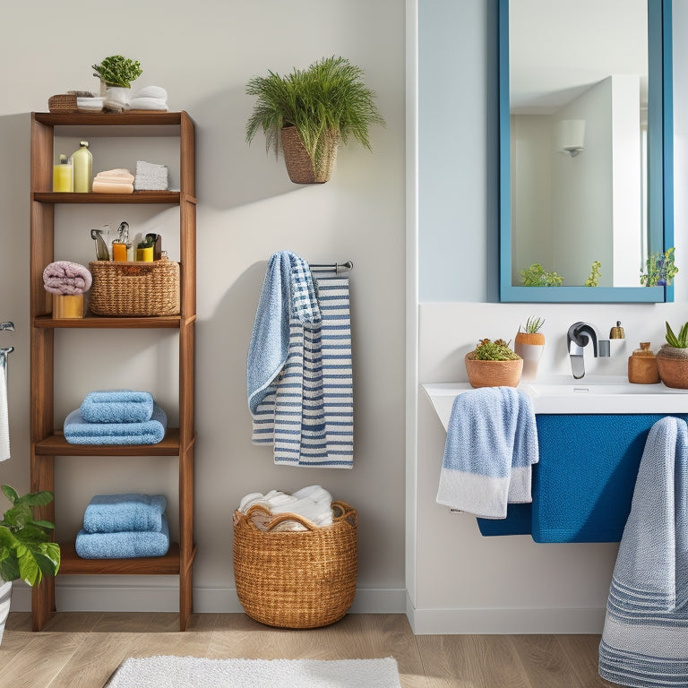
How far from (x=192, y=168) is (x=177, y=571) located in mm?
1424

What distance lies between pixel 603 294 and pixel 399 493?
3.40ft

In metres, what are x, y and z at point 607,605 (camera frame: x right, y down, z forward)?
(0.79, 0.78, 2.20)

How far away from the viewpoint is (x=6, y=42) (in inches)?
105

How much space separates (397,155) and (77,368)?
1.43 meters

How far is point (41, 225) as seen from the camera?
260cm

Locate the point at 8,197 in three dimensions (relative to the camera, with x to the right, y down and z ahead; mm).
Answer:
(-1230, -537, 2711)

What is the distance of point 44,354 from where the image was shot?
8.57ft

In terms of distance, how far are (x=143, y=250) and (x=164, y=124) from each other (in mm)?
441

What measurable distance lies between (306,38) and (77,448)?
5.51ft

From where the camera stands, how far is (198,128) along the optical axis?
272cm

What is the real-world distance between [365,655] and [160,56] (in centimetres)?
221

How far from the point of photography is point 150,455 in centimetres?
259

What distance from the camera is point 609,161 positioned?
8.66 feet

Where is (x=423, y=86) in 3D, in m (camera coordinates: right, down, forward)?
(0.28, -0.90, 2.57)

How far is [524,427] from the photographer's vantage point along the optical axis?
2.14 metres

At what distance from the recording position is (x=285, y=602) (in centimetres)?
254

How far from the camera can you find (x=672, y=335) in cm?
246
